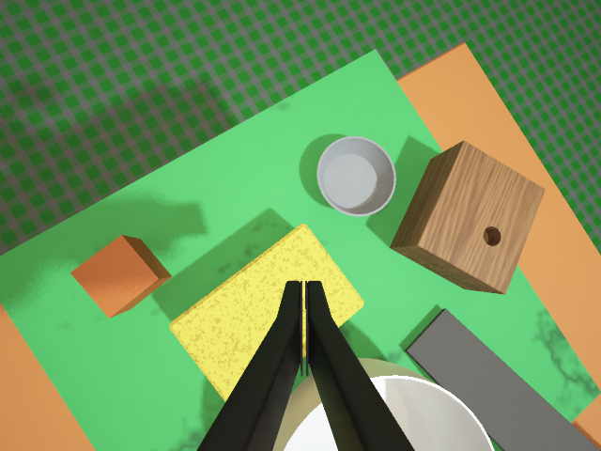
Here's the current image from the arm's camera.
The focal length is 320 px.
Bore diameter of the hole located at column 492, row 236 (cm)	1.3
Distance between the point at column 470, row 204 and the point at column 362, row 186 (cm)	7.2
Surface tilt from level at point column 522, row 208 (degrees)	0
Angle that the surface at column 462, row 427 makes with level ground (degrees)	86
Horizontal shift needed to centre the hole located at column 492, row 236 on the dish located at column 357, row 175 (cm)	9.3
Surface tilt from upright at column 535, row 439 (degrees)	70
